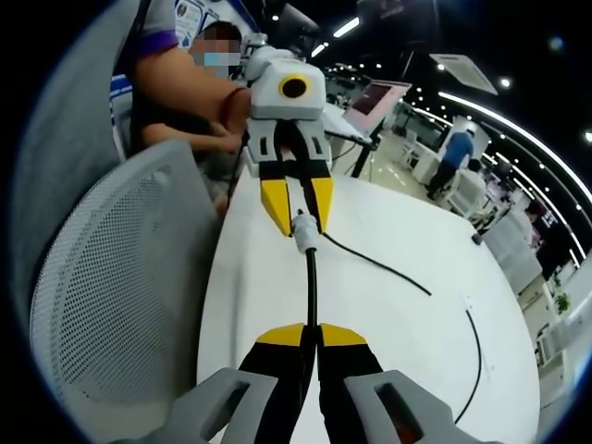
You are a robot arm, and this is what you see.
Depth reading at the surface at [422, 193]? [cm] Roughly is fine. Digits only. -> 327
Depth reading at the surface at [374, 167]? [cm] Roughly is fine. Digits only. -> 342
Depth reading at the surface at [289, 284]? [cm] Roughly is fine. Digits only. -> 29
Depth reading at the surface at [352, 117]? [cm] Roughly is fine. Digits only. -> 67
